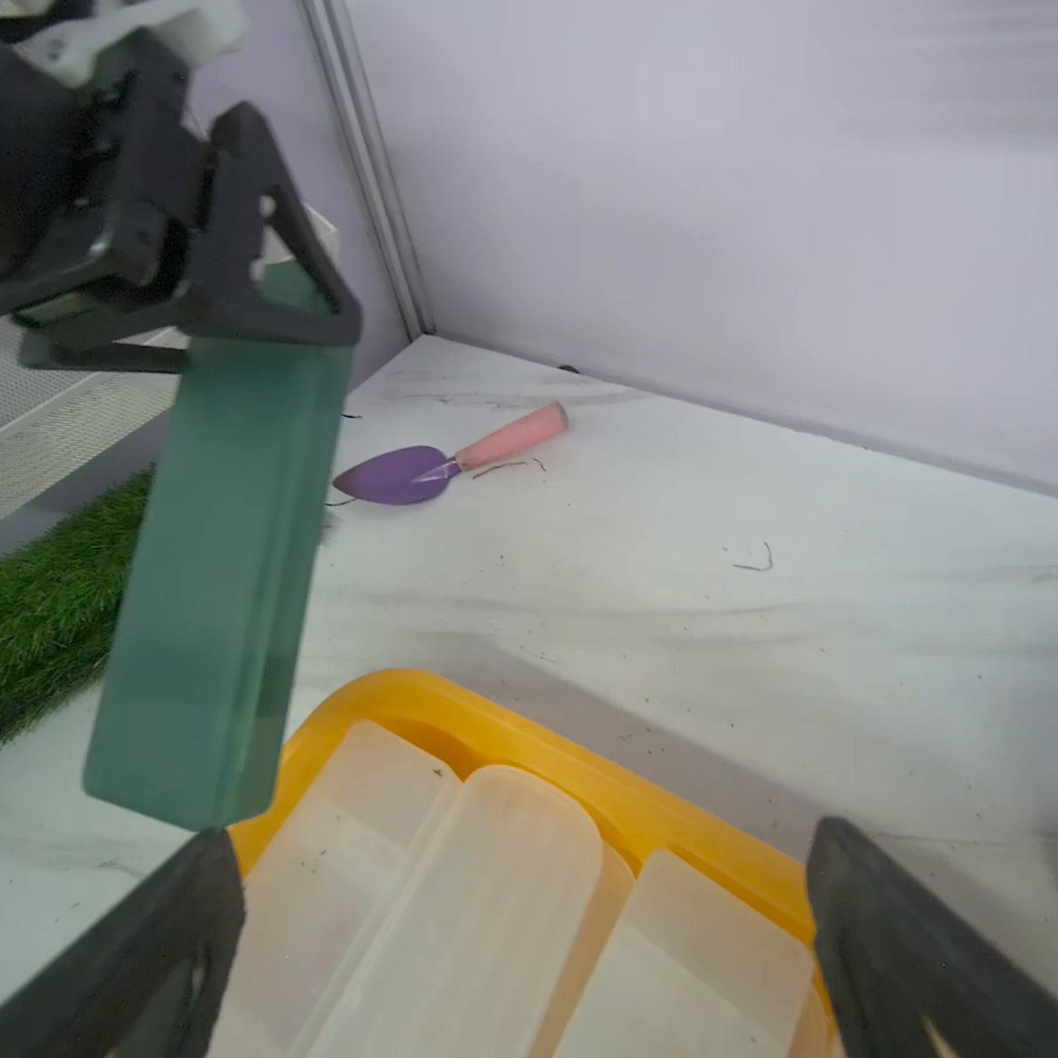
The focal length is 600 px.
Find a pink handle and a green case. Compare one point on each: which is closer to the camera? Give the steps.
Pink handle: pixel (545, 424), depth ≈ 50.3 cm
Green case: pixel (186, 743), depth ≈ 20.1 cm
Compare the depths: 20.1 < 50.3
Closer: green case
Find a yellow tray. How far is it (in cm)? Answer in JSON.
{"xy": [457, 725], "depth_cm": 30.4}
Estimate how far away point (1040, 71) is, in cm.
31.0
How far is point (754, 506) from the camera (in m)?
0.440
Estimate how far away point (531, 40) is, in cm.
46.8
